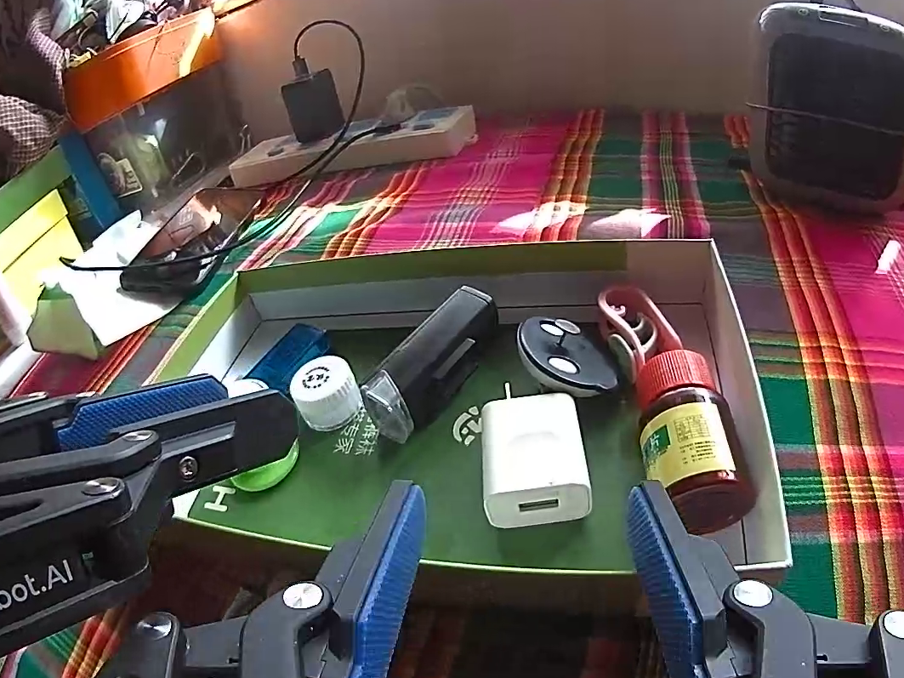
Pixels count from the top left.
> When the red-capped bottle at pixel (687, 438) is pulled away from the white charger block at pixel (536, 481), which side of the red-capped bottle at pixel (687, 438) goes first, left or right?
right
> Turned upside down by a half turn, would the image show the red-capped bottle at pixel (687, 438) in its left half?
yes
